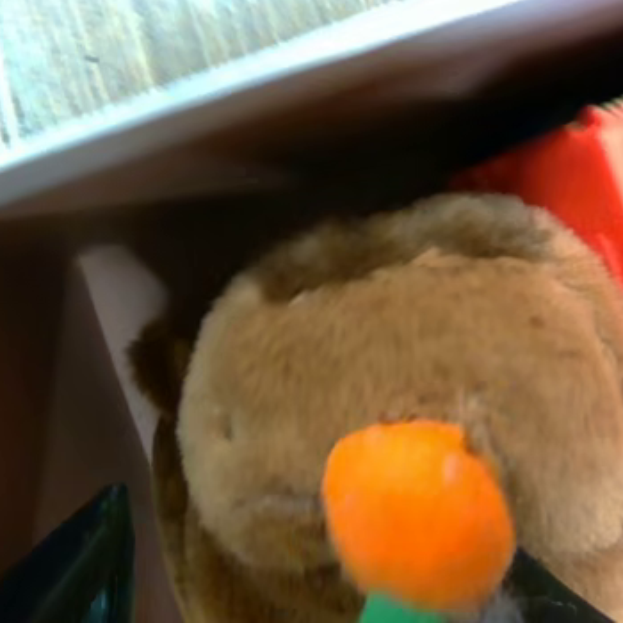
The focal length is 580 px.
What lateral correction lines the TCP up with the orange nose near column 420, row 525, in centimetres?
1.6 cm to the right
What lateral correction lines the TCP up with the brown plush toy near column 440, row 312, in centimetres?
2.1 cm to the right
